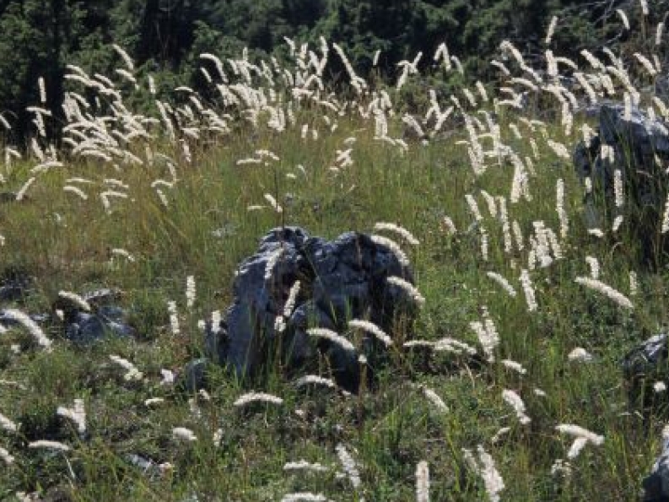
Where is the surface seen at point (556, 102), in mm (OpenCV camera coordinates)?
(2169, -1452, 20843)

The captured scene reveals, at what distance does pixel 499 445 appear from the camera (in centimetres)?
910

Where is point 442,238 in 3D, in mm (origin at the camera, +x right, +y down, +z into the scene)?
(685, -80, 13550)

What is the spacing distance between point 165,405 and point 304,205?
14.9 feet

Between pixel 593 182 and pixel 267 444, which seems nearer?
pixel 267 444

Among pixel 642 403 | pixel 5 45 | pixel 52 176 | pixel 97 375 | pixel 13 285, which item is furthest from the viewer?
pixel 5 45

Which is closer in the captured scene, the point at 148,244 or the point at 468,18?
the point at 148,244

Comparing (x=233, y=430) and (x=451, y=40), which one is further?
(x=451, y=40)

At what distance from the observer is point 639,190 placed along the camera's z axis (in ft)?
41.7

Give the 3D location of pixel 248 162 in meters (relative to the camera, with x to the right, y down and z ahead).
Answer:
(-0.62, -0.64, 15.35)

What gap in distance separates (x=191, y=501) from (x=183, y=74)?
62.4 ft

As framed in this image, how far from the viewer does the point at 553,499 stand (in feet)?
26.9

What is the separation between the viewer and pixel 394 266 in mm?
11511

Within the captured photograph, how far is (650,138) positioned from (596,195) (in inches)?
20.1

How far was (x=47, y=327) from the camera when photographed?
1301cm

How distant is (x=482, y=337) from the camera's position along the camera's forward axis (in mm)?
7365

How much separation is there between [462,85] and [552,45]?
89.0 inches

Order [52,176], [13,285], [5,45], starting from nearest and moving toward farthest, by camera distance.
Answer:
[13,285], [52,176], [5,45]

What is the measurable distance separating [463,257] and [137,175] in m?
4.94

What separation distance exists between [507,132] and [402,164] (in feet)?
5.96

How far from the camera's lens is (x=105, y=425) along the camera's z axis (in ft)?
34.2

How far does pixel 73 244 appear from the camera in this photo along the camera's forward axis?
611 inches

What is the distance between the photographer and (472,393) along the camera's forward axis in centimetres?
982
